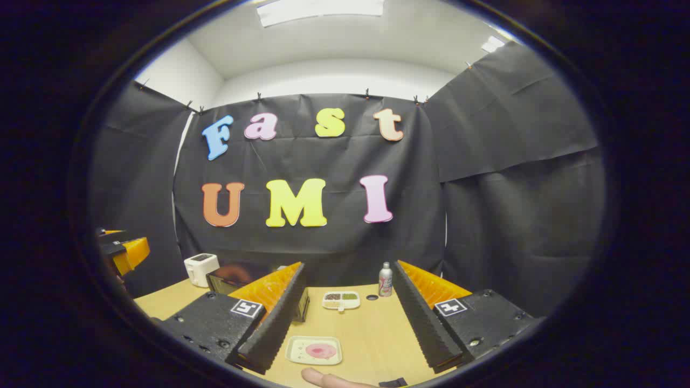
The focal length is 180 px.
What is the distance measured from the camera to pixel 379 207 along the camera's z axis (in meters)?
1.011

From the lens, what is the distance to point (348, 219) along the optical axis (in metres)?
0.999

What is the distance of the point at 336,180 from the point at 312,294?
73.8 cm

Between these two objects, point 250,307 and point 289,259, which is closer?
point 250,307

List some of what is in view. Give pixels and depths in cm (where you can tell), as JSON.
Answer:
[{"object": "oven", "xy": [229, 277]}, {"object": "small white plate", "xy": [302, 357]}, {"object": "white divided dish", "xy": [342, 299], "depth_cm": 64.9}, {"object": "bottle", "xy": [385, 280], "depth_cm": 68.2}]

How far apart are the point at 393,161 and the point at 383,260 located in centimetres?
70.1

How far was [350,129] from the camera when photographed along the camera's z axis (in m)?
1.073

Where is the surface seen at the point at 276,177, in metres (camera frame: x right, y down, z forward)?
(-0.428, -0.144, 1.002)

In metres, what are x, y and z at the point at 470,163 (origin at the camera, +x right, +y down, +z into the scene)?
(0.670, -0.209, 0.744)

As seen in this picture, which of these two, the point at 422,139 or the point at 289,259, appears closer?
the point at 289,259

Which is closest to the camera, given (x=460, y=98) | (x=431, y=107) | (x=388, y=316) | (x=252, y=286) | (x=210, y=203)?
(x=252, y=286)

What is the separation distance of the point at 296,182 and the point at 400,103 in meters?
1.026

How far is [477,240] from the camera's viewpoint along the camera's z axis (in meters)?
0.695

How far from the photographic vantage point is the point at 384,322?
46.5 cm

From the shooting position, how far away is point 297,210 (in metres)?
0.986

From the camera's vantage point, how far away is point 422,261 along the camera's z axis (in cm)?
99.3

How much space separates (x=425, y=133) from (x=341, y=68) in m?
1.301

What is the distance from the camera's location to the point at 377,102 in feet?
3.618
